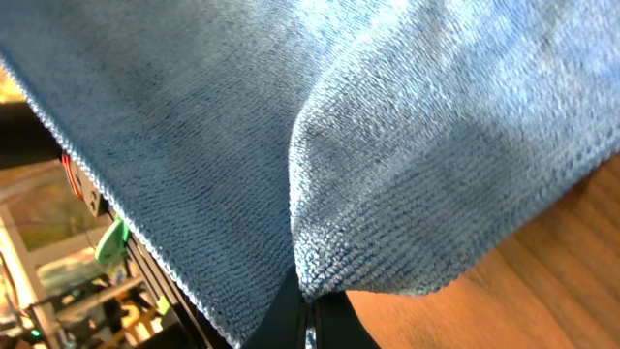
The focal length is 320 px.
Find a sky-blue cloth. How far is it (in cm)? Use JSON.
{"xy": [339, 137], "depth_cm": 10.7}
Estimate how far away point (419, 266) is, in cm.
8.6
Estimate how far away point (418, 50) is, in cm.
10.2
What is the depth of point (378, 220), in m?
0.089
